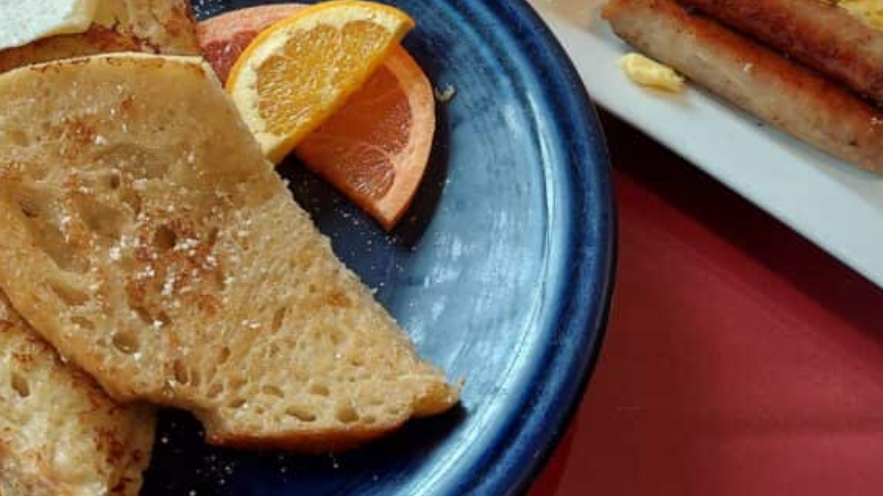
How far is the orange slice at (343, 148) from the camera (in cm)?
33.9
